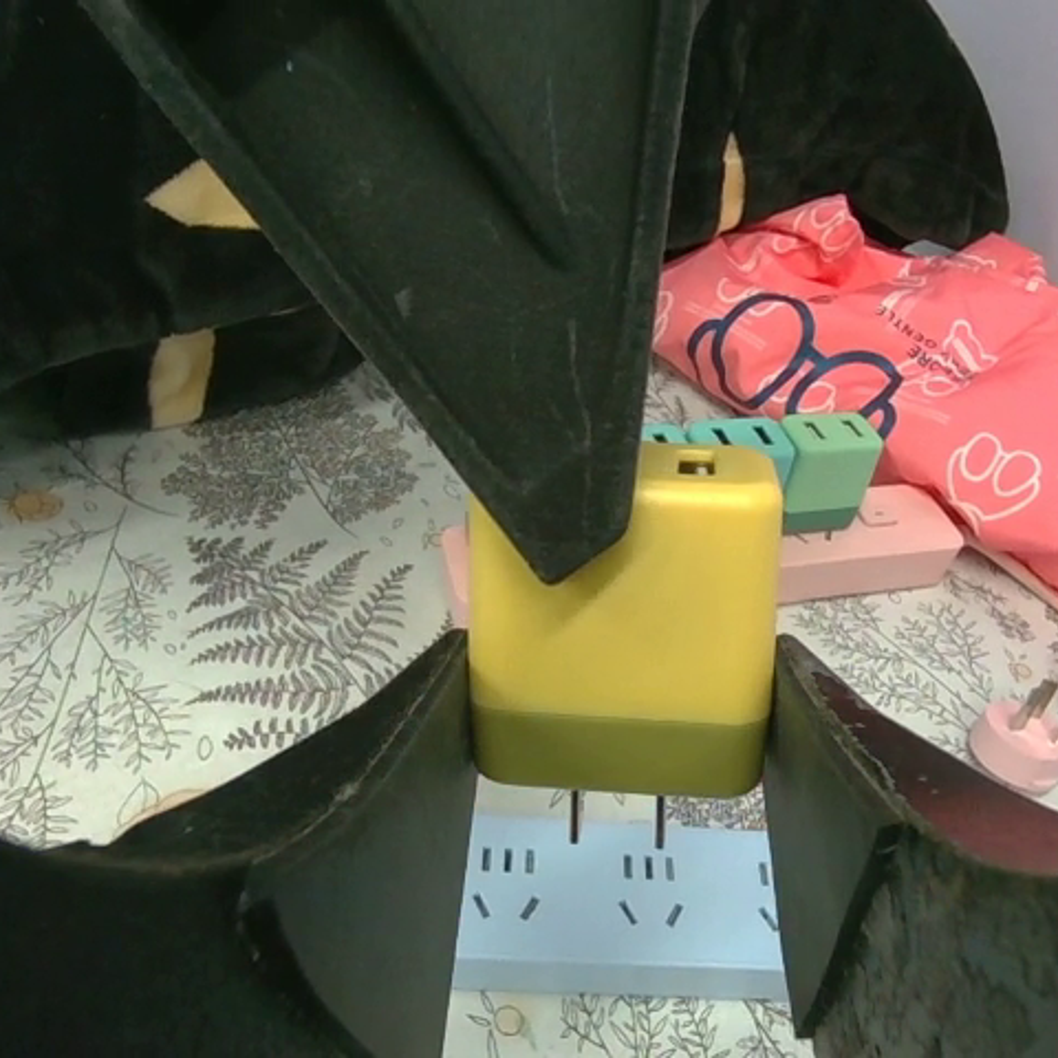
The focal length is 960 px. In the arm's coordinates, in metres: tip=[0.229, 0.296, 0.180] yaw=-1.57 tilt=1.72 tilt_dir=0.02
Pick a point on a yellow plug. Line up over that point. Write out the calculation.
Yellow plug: pixel (624, 651)
Going straight down, the gripper lands at: (618, 657)
Offset right in the image ≈ -0.002 m
Offset up in the image ≈ -0.018 m
Image right, in the arm's axes = (cos(yaw), sin(yaw)) = (cos(-1.57), sin(-1.57)) = (0.001, -1.000)
Image up, in the arm's axes = (-sin(yaw), cos(yaw)) = (1.000, 0.001)
Move = offset right * image right + offset up * image up = -0.002 * (0.001, -1.000) + (-0.018) * (1.000, 0.001) = (-0.018, 0.002) m
Goal = tip + move = (0.229, 0.296) + (-0.018, 0.002) = (0.211, 0.298) m
Distance to move = sqrt((-0.018)^2 + 0.002^2) = 0.018 m
Lined up to begin with (within 0.02 m)? 0.018 < 0.02, so yes
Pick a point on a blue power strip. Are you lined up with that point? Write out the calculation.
Blue power strip: pixel (605, 915)
Going straight down, the gripper lands at: (618, 657)
Offset right in the image ≈ 0.019 m
Offset up in the image ≈ 0.032 m, after correcting for the viewing angle (in raw pixels, the point is below the landing spot)
Image right, in the arm's axes = (cos(yaw), sin(yaw)) = (cos(-1.57), sin(-1.57)) = (0.001, -1.000)
Image up, in the arm's axes = (-sin(yaw), cos(yaw)) = (1.000, 0.001)
Move = offset right * image right + offset up * image up = 0.019 * (0.001, -1.000) + 0.032 * (1.000, 0.001) = (0.032, -0.019) m
Goal = tip + move = (0.229, 0.296) + (0.032, -0.019) = (0.261, 0.277) m
Distance to move = sqrt(0.032^2 + (-0.019)^2) = 0.037 m
Lined up (within 0.02 m)? 0.037 >= 0.02, so no
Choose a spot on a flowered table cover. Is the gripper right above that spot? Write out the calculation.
Flowered table cover: pixel (1, 655)
Going straight down, the gripper lands at: (618, 657)
Offset right in the image ≈ -0.191 m
Offset up in the image ≈ 0.120 m
Image right, in the arm's axes = (cos(yaw), sin(yaw)) = (cos(-1.57), sin(-1.57)) = (0.001, -1.000)
Image up, in the arm's axes = (-sin(yaw), cos(yaw)) = (1.000, 0.001)
Move = offset right * image right + offset up * image up = -0.191 * (0.001, -1.000) + 0.120 * (1.000, 0.001) = (0.120, 0.191) m
Goal = tip + move = (0.229, 0.296) + (0.120, 0.191) = (0.349, 0.487) m
Distance to move = sqrt(0.120^2 + 0.191^2) = 0.226 m
Lined up (within 0.02 m)? 0.226 >= 0.02, so no
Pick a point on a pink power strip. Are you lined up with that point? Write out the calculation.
Pink power strip: pixel (898, 545)
Going straight down, the gripper lands at: (618, 657)
Offset right in the image ≈ 0.146 m
Offset up in the image ≈ 0.210 m
Image right, in the arm's axes = (cos(yaw), sin(yaw)) = (cos(-1.57), sin(-1.57)) = (0.001, -1.000)
Image up, in the arm's axes = (-sin(yaw), cos(yaw)) = (1.000, 0.001)
Move = offset right * image right + offset up * image up = 0.146 * (0.001, -1.000) + 0.210 * (1.000, 0.001) = (0.210, -0.146) m
Goal = tip + move = (0.229, 0.296) + (0.210, -0.146) = (0.439, 0.150) m
Distance to move = sqrt(0.210^2 + (-0.146)^2) = 0.256 m
Lined up (within 0.02 m)? 0.256 >= 0.02, so no
